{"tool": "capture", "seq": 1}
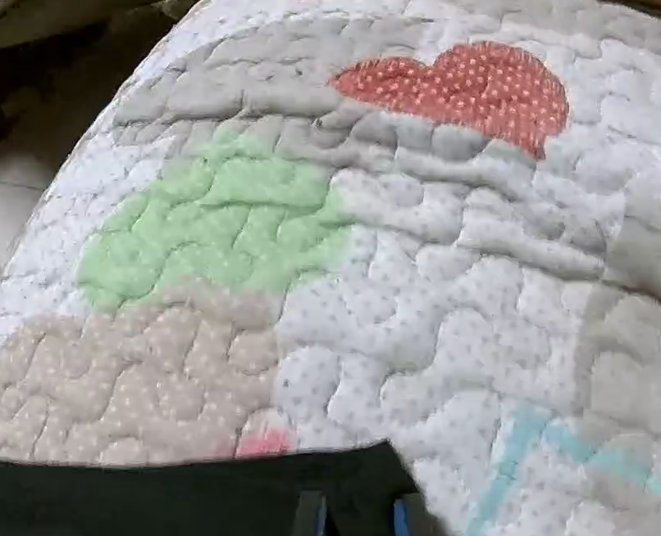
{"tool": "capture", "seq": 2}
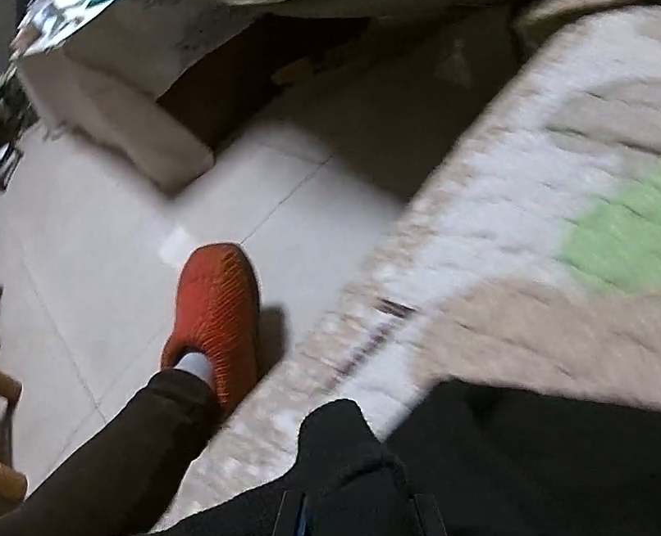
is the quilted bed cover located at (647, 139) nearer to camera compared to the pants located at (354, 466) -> No.
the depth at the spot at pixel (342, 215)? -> Around 833 mm.
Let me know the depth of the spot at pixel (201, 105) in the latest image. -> The depth is 1068 mm.
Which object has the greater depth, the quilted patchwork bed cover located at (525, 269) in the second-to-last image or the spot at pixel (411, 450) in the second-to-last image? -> the quilted patchwork bed cover located at (525, 269) in the second-to-last image
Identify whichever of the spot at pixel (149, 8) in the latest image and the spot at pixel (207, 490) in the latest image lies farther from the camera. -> The spot at pixel (149, 8) in the latest image, by depth.
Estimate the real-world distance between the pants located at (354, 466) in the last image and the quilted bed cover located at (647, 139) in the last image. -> Around 221 mm, point to point.
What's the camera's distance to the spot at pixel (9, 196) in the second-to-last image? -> Maybe 838 mm.
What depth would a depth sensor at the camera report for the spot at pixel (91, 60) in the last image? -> That's 887 mm.
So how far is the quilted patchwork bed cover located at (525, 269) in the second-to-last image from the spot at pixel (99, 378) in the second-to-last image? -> About 142 mm.
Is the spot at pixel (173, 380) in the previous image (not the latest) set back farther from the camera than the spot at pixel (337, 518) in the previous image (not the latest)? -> Yes.
